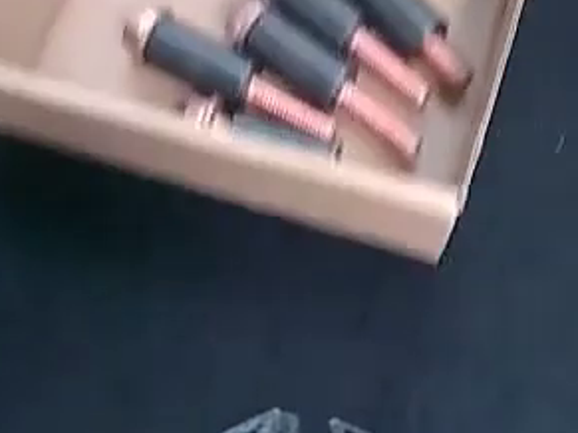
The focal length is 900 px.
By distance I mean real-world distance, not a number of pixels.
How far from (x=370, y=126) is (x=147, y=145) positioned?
3.00 inches

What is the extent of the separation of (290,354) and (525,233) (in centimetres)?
9.1

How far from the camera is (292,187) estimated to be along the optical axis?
0.284 m

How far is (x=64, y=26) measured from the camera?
32.7cm

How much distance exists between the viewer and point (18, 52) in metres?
0.308

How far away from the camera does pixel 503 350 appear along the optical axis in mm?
291

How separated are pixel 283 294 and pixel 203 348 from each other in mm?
32

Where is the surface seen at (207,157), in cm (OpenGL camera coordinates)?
(-2.5, 1.8, -28.3)

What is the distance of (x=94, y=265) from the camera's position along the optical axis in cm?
30.7

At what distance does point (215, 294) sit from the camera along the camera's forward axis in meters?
0.302

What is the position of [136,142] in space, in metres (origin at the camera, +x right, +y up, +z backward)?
(-0.048, 0.023, -0.291)

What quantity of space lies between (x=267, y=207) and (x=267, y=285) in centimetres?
2.7

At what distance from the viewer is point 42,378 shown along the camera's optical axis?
291mm

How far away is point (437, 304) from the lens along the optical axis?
0.977ft

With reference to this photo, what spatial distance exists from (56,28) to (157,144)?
71 mm

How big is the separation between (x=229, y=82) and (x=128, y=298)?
0.080 m

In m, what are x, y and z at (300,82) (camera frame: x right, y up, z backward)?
(0.004, 0.045, -0.313)

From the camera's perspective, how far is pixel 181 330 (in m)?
0.297
